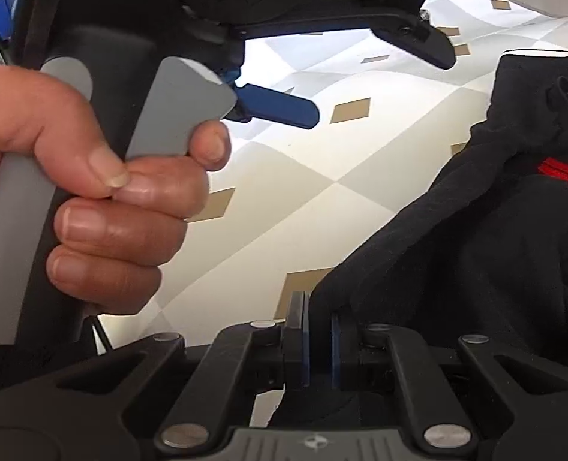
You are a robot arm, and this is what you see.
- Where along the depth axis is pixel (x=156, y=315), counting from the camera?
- I'd say 348 mm.
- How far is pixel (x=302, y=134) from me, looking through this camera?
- I'd say 483 mm.
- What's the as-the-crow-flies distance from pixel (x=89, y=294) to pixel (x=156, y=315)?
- The distance is about 228 mm.
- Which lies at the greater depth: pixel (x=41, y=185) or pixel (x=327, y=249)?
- That would be pixel (x=327, y=249).
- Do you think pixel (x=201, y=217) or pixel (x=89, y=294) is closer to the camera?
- The nearer one is pixel (x=89, y=294).
